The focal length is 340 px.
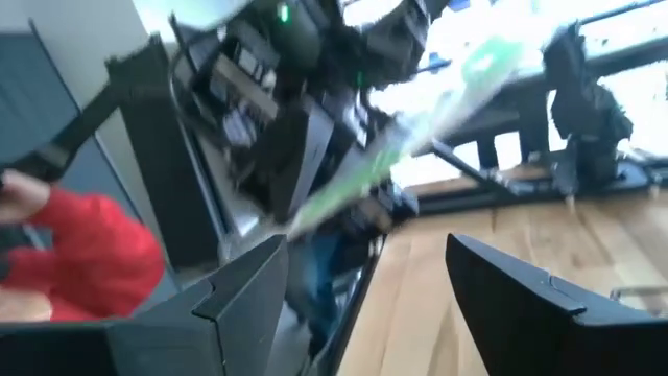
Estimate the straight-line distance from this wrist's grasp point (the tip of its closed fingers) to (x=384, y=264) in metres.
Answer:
0.454

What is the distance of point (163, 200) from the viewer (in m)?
2.406

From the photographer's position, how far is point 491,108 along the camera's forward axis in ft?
3.109

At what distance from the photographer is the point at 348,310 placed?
0.473 m

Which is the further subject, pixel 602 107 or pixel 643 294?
pixel 602 107

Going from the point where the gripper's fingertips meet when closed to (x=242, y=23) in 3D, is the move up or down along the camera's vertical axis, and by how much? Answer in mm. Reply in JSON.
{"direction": "up", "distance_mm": 121}

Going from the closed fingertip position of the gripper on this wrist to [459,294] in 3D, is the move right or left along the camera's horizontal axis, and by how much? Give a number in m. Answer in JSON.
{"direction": "right", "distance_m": 0.023}

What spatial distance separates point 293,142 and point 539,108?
834 mm

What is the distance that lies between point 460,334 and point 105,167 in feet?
5.179

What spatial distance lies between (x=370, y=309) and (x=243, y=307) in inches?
16.61

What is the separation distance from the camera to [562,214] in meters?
0.521

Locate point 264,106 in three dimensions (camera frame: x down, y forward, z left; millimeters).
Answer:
(-55, 227, 51)

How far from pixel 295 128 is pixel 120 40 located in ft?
6.524

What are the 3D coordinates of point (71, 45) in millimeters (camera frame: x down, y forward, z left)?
(-712, 1667, 1344)

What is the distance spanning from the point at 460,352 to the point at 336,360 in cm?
14.1

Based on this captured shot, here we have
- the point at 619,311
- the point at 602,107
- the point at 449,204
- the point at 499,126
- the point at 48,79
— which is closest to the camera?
the point at 619,311

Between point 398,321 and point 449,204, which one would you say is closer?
point 398,321

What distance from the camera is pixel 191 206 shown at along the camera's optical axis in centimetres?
242.3

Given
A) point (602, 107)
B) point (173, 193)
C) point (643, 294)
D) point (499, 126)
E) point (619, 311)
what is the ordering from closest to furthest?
point (619, 311)
point (643, 294)
point (602, 107)
point (499, 126)
point (173, 193)

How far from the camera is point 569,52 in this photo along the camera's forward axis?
47.0cm

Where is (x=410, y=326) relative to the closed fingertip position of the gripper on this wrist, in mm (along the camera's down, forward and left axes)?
(150, 301, -75)

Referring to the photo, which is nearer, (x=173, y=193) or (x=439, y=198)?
(x=439, y=198)

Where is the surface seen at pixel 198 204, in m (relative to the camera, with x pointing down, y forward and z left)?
(0.114, 2.420, 1.019)

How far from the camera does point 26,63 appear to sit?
4.476 ft

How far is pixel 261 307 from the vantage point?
0.078 m

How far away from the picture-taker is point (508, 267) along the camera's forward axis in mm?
78

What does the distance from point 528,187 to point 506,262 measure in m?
0.580
